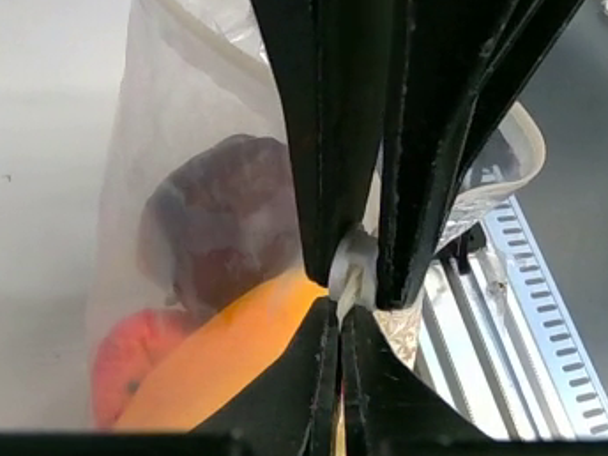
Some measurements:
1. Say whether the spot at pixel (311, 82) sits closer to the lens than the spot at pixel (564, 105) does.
Yes.
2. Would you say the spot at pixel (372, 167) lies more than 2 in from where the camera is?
Yes.
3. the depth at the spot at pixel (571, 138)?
That's 23.6 in.
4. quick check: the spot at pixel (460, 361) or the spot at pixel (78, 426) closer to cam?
The spot at pixel (78, 426) is nearer the lens.
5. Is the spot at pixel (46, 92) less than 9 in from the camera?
No.
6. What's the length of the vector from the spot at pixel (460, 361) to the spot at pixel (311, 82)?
Estimated: 14.8 in.
